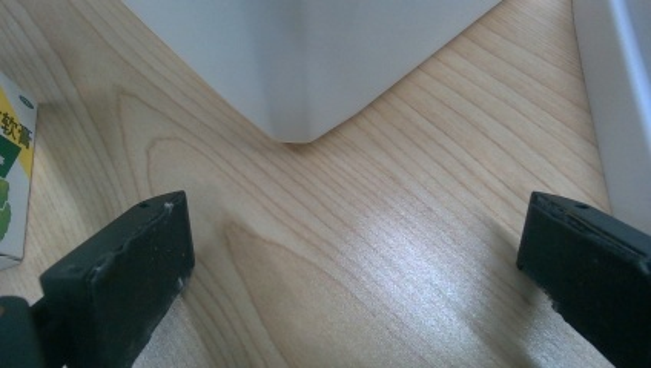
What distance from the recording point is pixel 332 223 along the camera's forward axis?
0.103 m

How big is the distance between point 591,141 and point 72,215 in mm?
175

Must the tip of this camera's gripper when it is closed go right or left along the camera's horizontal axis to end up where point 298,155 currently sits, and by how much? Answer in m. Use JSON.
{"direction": "left", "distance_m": 0.018}

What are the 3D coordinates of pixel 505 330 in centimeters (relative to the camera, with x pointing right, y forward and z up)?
(4.9, 8.9, -4.0)

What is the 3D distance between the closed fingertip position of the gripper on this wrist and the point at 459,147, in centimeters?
4.2

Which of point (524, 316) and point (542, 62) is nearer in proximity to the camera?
point (524, 316)

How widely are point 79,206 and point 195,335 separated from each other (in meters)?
0.058

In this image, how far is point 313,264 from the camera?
98 millimetres

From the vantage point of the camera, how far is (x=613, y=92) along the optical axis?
114 millimetres

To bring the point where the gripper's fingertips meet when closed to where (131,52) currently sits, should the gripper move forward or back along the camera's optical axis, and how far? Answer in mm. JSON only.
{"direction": "forward", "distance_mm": 24}

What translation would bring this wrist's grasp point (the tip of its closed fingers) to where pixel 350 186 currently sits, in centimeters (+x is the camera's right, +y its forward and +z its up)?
(0.0, -0.4, 0.6)

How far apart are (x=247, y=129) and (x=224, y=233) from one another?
1.52 inches

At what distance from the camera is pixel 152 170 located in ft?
0.366

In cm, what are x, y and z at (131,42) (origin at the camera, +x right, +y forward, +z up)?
(-8.1, 13.9, 5.9)

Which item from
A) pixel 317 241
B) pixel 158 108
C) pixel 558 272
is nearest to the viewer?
pixel 558 272

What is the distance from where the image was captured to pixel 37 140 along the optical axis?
0.117 metres

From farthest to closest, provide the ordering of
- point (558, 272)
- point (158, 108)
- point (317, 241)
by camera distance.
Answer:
point (158, 108) > point (317, 241) > point (558, 272)

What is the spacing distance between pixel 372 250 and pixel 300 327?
3.0 cm

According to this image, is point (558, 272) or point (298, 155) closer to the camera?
point (558, 272)

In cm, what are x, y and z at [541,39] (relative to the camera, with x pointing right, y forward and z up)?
(9.0, 13.8, 6.1)

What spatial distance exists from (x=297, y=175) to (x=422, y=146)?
0.146 feet

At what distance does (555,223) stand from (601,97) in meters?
0.079

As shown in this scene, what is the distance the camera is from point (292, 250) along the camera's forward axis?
3.92 inches

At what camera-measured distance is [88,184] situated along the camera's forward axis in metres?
0.110

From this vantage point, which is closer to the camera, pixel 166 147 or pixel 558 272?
pixel 558 272

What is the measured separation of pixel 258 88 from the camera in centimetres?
7.9

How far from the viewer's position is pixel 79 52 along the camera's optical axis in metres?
0.136
